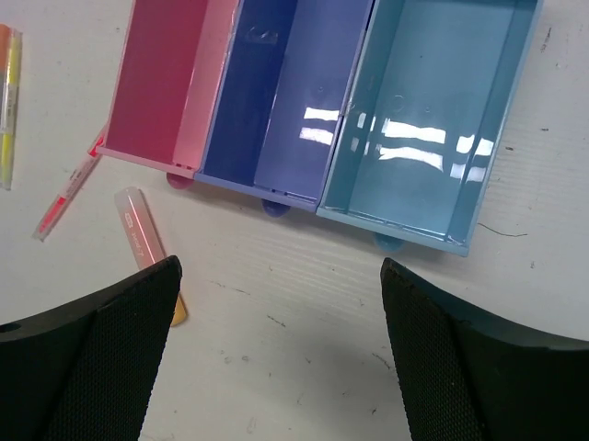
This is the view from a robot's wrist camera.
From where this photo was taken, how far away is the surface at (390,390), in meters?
0.24
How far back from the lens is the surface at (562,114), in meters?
0.21
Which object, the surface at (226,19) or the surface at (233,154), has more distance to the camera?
surface at (226,19)
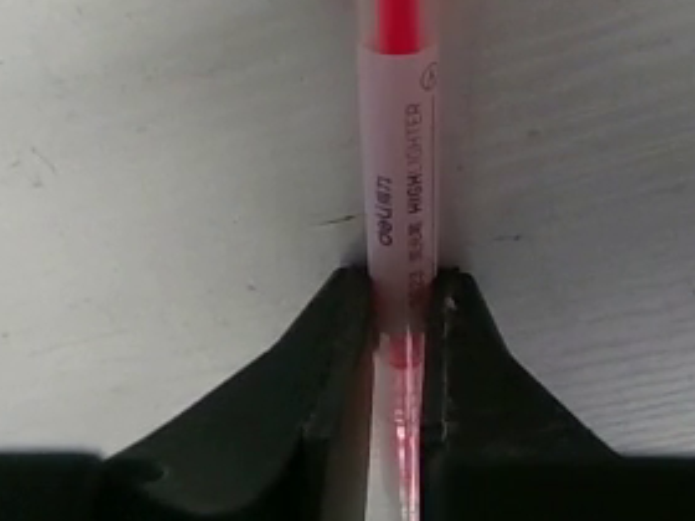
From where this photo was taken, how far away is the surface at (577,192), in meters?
0.13
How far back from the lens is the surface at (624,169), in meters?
0.13
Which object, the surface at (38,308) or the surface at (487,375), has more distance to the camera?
surface at (38,308)
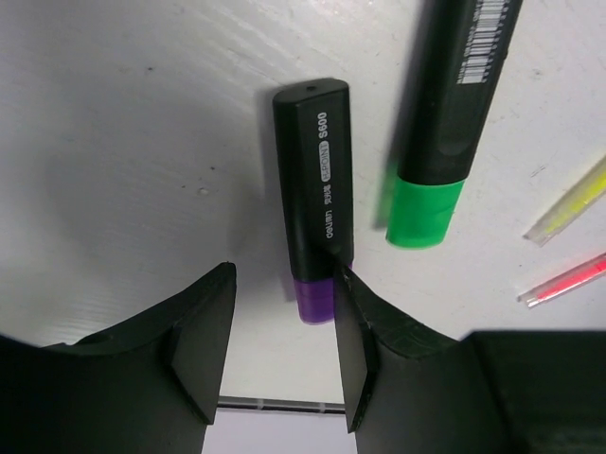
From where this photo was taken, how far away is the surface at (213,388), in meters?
0.12
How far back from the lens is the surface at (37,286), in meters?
0.14
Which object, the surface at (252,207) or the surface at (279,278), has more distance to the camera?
surface at (279,278)
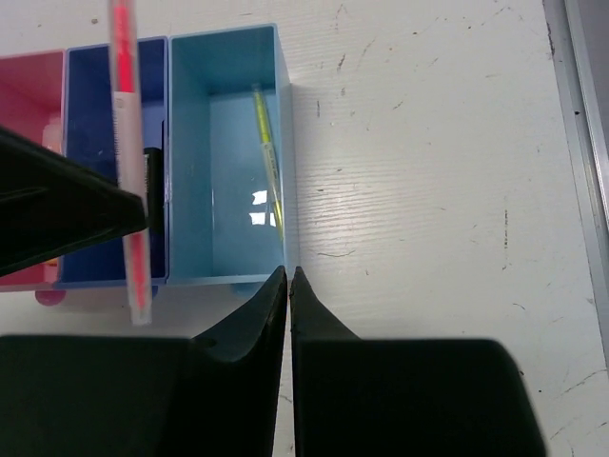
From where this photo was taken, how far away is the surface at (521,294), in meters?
0.27
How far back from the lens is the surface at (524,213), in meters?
0.28
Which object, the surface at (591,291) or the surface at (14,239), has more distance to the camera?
surface at (591,291)
